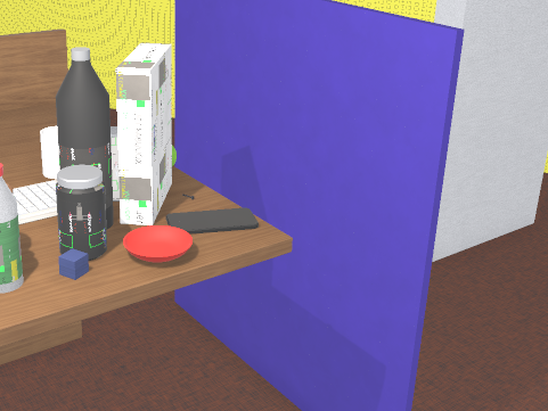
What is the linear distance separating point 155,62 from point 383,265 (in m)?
0.71

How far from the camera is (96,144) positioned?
1240mm

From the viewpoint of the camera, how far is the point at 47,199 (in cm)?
137.6

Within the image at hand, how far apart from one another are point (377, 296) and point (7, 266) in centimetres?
88.3

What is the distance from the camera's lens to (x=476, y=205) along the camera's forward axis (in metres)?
2.90

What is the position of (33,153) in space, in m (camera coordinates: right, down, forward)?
(-0.521, -0.113, 1.631)

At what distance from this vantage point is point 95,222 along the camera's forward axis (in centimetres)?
118.8

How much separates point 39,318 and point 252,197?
1.01 m

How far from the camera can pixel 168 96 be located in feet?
4.60

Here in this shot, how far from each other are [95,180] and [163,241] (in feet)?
0.57

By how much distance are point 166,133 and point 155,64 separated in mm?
187

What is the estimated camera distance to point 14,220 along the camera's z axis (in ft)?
3.56

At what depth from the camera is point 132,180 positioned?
1305mm

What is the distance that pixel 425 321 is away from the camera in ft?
8.18

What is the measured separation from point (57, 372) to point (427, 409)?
1.01 meters

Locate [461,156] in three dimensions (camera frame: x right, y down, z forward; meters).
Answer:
(0.654, -0.173, 2.736)

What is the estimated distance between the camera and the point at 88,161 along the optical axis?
1245 mm

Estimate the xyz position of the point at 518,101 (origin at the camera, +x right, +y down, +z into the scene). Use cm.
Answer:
(88.2, -37.6, 283.5)
